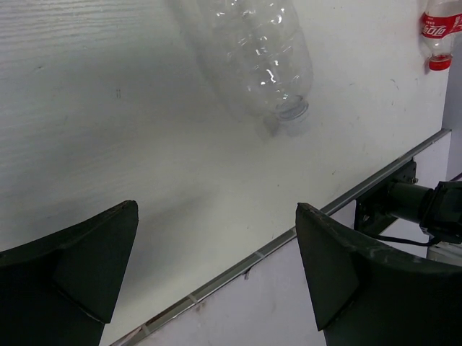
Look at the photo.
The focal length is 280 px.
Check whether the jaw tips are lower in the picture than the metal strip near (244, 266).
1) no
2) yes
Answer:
1
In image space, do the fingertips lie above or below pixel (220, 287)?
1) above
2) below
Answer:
1
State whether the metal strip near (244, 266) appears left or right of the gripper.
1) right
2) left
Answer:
1
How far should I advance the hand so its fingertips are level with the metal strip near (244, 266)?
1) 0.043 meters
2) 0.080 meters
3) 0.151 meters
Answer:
1
